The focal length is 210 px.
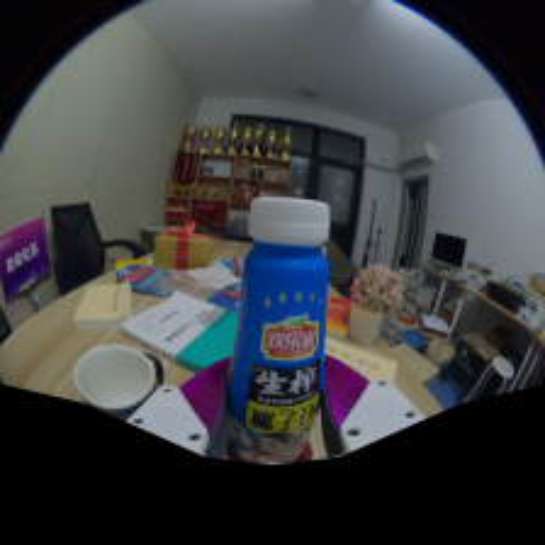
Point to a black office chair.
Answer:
[81,244]

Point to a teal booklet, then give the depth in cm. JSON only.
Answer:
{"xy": [205, 334], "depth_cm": 35.3}

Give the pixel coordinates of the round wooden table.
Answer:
[49,361]

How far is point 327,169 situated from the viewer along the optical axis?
3.164 m

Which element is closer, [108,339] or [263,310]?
[263,310]

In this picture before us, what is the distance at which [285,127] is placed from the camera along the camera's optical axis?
292.5 centimetres

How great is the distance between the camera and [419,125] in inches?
87.29

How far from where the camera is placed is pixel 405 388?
0.262m

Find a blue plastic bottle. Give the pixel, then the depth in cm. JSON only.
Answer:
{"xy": [285, 317], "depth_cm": 8.9}

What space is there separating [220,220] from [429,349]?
3.025 metres

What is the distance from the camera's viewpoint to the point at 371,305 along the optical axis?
387 mm

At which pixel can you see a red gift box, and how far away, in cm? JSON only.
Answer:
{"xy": [178, 246], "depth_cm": 66.1}

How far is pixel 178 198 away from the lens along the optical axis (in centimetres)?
288.0

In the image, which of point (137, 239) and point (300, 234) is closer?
point (300, 234)

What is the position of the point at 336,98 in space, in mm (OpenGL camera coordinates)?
(1004, 2748, -2394)

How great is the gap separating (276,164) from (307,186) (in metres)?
0.637

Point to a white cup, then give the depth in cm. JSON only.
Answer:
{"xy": [113, 375], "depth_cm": 13.9}

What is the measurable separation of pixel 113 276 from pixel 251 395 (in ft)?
2.264

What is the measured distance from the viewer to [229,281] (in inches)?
24.83

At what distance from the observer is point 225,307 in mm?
464

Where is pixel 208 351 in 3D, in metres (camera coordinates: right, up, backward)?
(-0.103, -0.126, -0.306)

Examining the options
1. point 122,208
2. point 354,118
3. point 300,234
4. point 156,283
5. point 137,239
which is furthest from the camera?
point 354,118

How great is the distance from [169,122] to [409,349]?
11.592 feet
